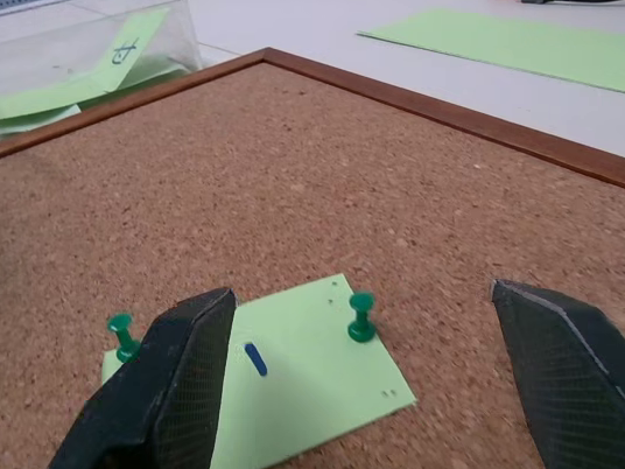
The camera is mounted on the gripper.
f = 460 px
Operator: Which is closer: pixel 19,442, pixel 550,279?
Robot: pixel 19,442
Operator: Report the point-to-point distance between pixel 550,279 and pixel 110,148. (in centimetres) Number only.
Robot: 21.1
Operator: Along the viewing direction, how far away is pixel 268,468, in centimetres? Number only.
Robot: 10.1
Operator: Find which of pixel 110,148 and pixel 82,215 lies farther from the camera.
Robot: pixel 110,148
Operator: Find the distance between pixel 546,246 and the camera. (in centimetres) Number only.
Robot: 14.8
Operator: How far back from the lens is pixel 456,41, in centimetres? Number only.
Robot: 35.2
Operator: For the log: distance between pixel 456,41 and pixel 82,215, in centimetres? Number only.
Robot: 29.5
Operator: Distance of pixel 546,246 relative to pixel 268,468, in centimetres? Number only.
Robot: 10.9
